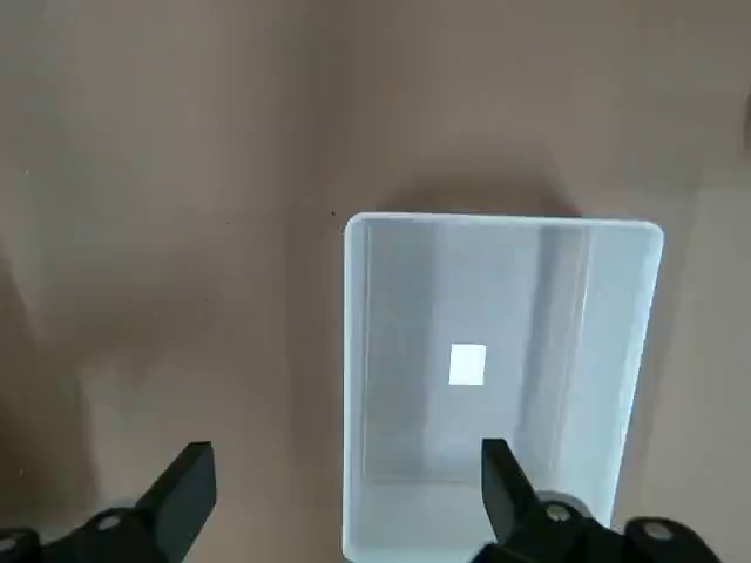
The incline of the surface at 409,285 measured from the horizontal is 0°.
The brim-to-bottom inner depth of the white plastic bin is 3.6 inches.
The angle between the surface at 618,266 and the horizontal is 89°.
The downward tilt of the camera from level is 76°.
